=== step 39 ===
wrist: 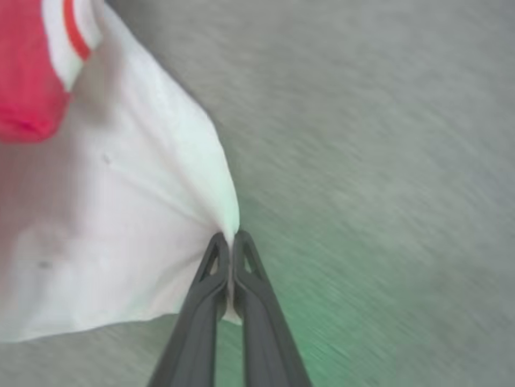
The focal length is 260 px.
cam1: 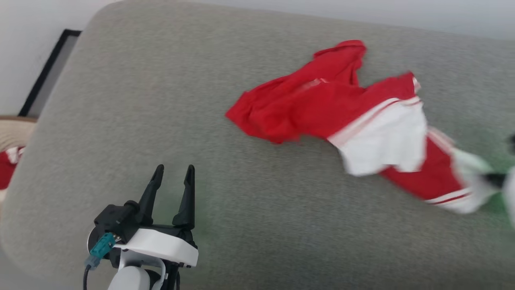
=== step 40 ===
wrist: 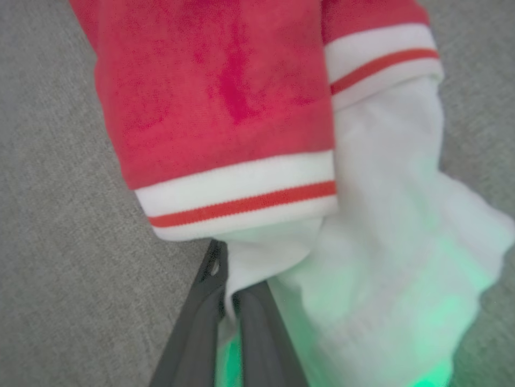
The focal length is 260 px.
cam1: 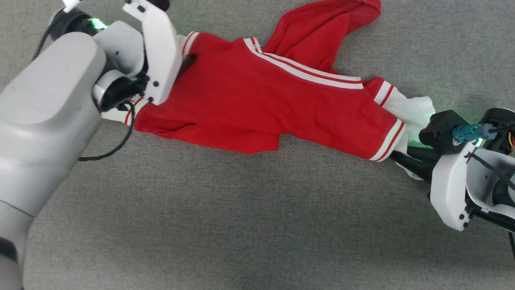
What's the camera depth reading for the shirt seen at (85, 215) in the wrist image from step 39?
Approximately 0.093 m.
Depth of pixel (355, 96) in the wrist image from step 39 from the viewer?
Approximately 0.131 m.
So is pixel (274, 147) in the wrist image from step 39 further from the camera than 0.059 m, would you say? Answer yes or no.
Yes.
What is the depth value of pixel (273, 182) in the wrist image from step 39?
Approximately 0.119 m.
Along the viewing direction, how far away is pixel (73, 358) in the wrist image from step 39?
Approximately 0.105 m.
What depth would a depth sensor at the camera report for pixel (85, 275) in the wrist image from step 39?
Approximately 0.094 m.
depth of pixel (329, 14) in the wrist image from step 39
Approximately 0.130 m.
